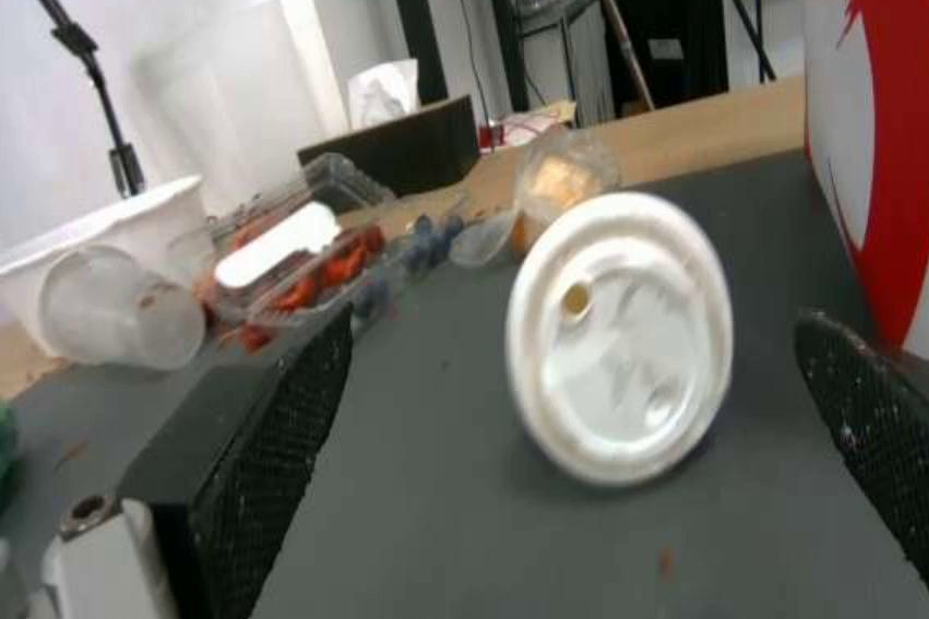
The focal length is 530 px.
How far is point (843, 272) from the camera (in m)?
0.299
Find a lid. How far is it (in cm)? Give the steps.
Pixel: (620, 307)
Endpoints: (507, 338), (731, 338)
Apparent size = 731 − 507 = 224 px
Physical size ≈ 8.9 cm
Distance = focal length × physical size / apparent size = 530 × 8.9 / 224 = 21.1 cm
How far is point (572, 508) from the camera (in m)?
0.224
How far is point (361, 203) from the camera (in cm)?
57.6
